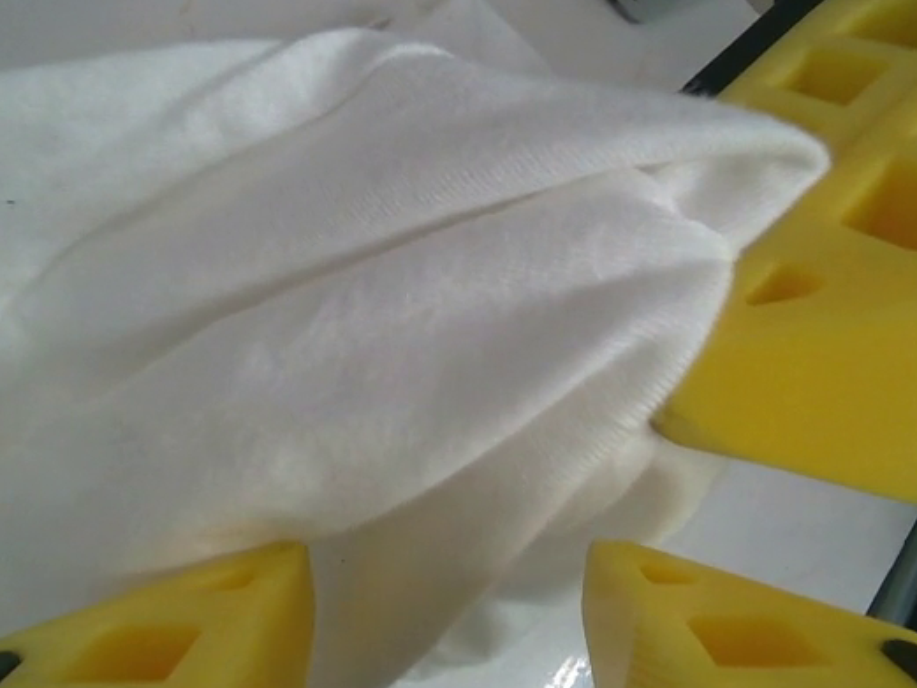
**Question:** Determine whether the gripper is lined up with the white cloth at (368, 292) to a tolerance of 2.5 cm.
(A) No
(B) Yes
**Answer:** A

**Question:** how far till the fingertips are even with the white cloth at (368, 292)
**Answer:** 0.7 cm

